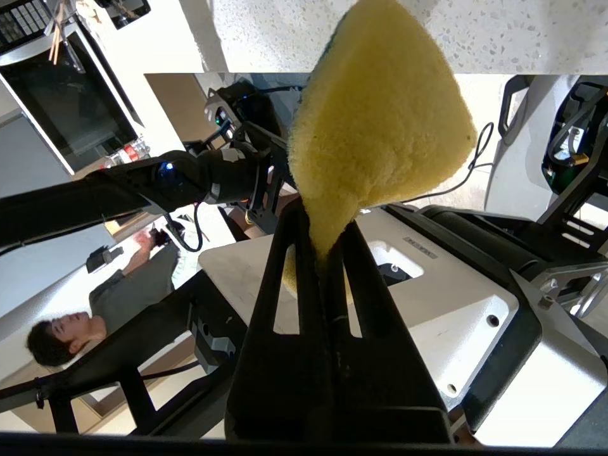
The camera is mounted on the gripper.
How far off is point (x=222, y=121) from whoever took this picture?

252.5 centimetres

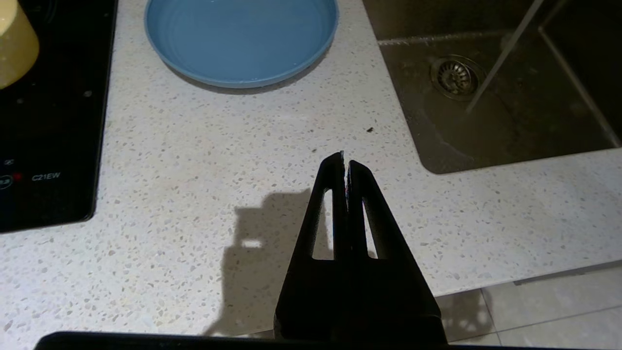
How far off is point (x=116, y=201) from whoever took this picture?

26.5 centimetres

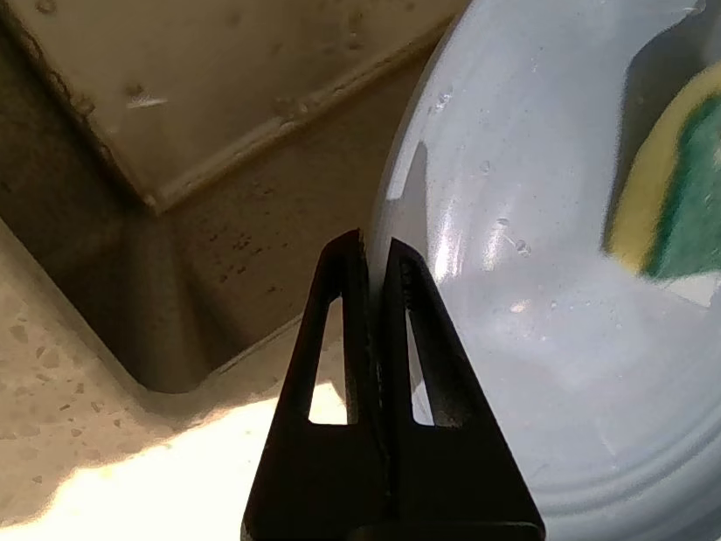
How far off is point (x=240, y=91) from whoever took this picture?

32.9 centimetres

